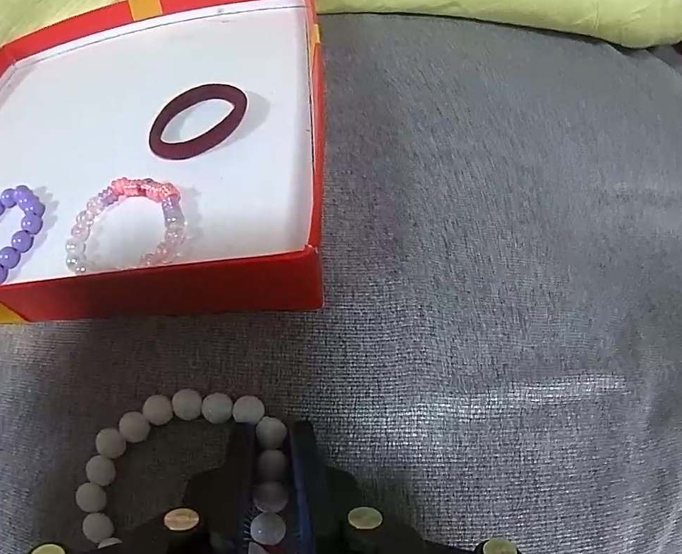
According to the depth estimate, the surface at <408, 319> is 14.2 cm from the camera.
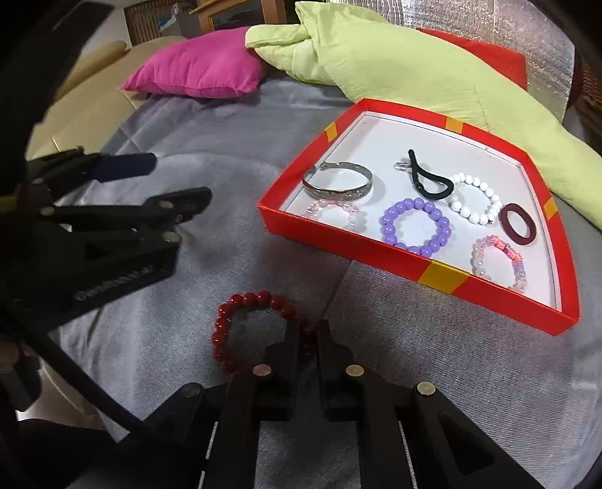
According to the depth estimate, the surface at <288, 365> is 8.6 cm from the camera.
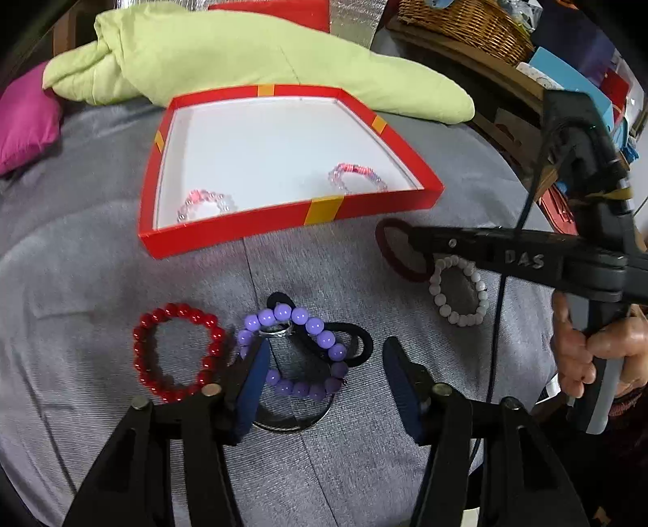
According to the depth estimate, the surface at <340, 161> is 23.9 cm from the camera.
